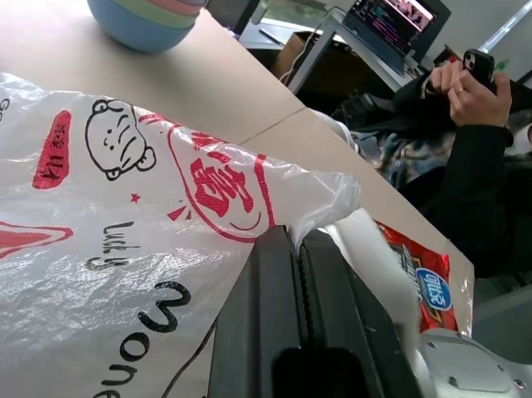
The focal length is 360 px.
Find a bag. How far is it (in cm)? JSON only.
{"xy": [113, 219], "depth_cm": 12.8}
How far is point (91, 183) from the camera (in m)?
0.140
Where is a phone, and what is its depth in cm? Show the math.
Pixel: (479, 63)
Endpoints: (464, 61), (492, 72)
Span in pixels = √((492 − 464)² + (72 − 61)²) = 30 px
Real span ≈ 4.9 cm
Distance = focal length × real span ÷ span in pixels = 360 × 4.9 ÷ 30 = 58.8 cm
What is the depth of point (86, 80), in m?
0.350
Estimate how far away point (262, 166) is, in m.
0.121
